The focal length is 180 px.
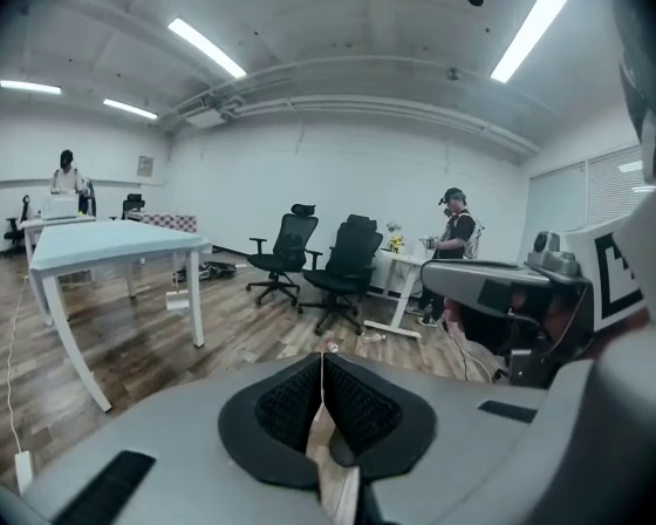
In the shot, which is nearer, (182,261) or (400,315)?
(400,315)

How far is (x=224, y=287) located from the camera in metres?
1.840

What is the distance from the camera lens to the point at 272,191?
2.891m

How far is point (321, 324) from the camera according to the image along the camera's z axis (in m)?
1.442

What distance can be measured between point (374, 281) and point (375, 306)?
59.4cm

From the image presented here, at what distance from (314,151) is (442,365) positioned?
10.593ft

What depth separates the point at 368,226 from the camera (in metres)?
1.880

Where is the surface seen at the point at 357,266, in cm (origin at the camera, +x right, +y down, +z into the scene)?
(30.1, 4.1, 176.5)

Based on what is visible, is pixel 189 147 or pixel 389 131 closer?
pixel 389 131

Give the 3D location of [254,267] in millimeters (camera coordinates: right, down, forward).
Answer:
(-1185, 84, 2722)

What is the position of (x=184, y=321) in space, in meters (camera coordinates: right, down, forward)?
(-1.136, 0.470, 1.121)

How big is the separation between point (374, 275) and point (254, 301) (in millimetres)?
1767

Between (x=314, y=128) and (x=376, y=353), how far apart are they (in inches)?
129.15

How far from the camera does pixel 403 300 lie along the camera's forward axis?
4.905 ft

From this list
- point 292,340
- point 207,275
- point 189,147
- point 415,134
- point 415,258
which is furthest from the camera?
point 189,147

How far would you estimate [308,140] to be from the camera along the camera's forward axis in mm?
2605

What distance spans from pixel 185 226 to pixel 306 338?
8.815ft

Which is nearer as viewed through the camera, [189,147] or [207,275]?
[207,275]

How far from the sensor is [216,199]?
320.1 cm

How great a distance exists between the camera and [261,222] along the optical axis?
3.026 meters

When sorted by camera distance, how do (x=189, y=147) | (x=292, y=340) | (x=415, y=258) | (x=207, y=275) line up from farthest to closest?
(x=189, y=147)
(x=207, y=275)
(x=415, y=258)
(x=292, y=340)

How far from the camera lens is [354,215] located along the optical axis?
257.0 cm

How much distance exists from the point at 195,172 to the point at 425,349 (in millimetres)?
5245
